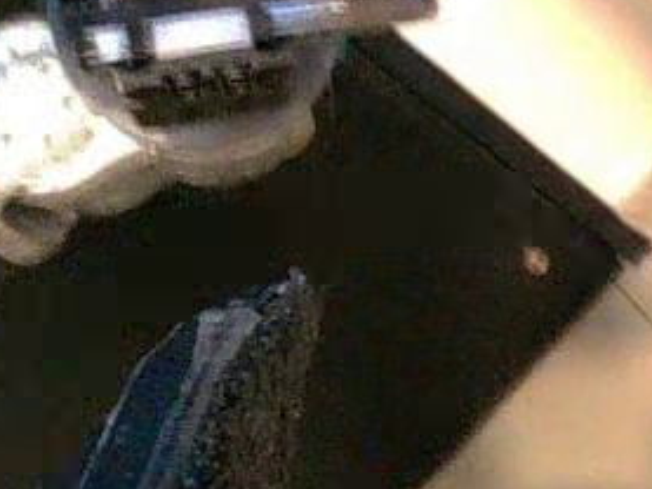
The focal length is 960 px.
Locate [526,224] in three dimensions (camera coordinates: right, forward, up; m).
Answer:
(0.186, 0.876, 0.019)

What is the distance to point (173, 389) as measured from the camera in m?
0.090

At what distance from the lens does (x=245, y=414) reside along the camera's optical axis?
0.091 metres

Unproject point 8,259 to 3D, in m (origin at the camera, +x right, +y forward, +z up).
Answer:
(-0.092, 0.301, -0.004)

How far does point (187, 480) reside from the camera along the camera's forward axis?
0.081m

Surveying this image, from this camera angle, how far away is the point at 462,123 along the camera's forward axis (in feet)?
2.725

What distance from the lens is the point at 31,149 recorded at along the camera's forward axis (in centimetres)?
28.3

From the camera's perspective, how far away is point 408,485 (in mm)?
983

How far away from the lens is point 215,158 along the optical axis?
0.241 metres

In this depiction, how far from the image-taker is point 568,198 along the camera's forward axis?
2.833ft

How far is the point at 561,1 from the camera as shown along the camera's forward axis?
82.6 centimetres

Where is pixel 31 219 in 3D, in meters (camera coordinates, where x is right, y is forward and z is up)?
(-0.084, 0.298, 0.008)
